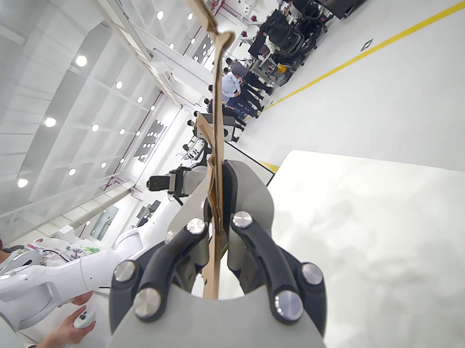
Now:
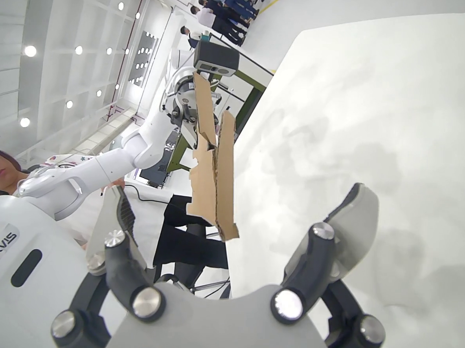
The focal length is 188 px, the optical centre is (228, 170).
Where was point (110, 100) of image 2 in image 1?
[112, 171]
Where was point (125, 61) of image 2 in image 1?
[134, 141]
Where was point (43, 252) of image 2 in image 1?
out of view
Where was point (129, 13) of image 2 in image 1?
[145, 105]
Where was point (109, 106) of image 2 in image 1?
[110, 177]
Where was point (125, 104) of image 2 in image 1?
[125, 177]
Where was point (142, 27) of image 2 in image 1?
[154, 116]
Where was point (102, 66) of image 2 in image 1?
[113, 142]
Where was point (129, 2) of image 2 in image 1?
[147, 97]
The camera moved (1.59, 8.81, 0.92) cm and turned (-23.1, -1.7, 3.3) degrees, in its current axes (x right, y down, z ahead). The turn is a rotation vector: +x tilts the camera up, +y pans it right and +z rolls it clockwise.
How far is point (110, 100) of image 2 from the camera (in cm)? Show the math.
Match in image 1: (112, 171)
Lens distortion: small
Corrected for the turn = (112, 171) rotated by (23.1, 1.7, -3.3) degrees = (109, 99)
Parallax in x = 109 - 110 = -1 px, too small to triangulate
Depth by eye ≈ 625.2 cm
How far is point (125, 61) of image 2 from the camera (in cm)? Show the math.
Match in image 1: (134, 141)
Lens distortion: small
Corrected for the turn = (134, 141) rotated by (23.1, 1.7, -3.3) degrees = (123, 61)
Parallax in x = 123 - 125 = -2 px, too small to triangulate
Depth by eye ≈ 584.5 cm
